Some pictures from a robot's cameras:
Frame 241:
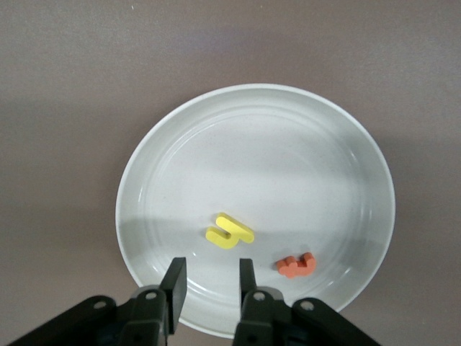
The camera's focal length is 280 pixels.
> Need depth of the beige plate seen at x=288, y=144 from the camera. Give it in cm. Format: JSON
{"result_cm": 20}
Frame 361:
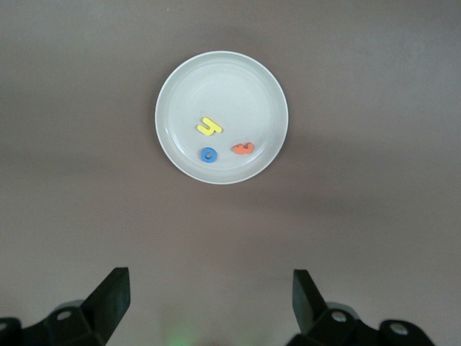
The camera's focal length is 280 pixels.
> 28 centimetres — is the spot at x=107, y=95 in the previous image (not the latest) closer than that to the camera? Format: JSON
{"result": true}
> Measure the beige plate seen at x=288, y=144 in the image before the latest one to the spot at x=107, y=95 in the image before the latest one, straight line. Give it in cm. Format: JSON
{"result_cm": 13}
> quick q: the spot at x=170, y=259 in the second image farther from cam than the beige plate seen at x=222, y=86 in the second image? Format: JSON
{"result": true}
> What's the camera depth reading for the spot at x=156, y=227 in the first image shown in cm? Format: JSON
{"result_cm": 21}
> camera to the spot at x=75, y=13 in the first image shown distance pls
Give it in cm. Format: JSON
{"result_cm": 18}
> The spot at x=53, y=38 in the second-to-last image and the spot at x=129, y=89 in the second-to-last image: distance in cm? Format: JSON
{"result_cm": 6}
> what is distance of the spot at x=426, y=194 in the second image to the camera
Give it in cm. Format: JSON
{"result_cm": 50}
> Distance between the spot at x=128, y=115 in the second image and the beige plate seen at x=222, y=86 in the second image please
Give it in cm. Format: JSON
{"result_cm": 15}
